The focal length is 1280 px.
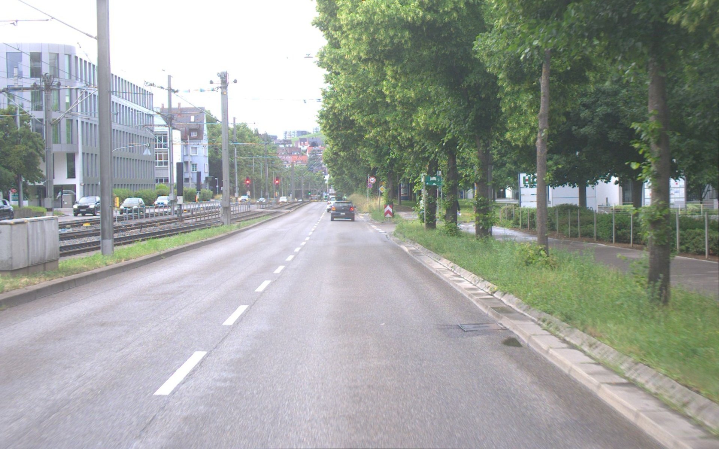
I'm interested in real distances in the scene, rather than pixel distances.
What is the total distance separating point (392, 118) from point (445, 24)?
11681 mm

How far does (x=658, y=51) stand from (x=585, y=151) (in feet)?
98.0

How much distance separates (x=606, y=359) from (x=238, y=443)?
4.39 m

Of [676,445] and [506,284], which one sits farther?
[506,284]

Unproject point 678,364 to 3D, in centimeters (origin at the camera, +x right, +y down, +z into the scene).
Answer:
(253, 113, 1010)

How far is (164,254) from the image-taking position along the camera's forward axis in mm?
33433

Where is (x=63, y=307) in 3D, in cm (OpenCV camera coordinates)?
(-429, 126, 1871)

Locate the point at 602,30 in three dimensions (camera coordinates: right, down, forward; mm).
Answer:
(2791, -2139, 14611)

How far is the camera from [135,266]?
1114 inches

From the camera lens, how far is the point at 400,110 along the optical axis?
1663 inches

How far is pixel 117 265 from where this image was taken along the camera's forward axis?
2752 centimetres

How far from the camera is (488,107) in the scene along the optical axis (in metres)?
32.6

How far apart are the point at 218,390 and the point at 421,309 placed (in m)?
8.17

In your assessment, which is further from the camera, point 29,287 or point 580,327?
point 29,287

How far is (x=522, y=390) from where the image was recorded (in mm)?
10455

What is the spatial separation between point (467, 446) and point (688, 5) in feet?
24.5

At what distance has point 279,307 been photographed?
18602 mm

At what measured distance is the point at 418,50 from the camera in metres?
34.9

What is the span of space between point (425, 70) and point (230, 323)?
67.4 feet

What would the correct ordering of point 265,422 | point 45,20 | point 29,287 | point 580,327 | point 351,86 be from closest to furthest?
point 265,422
point 580,327
point 29,287
point 45,20
point 351,86

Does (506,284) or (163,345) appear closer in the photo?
(163,345)

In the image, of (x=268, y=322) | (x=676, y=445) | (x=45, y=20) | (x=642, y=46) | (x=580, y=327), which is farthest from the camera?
(x=45, y=20)

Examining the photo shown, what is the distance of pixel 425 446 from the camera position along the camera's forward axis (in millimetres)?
7948
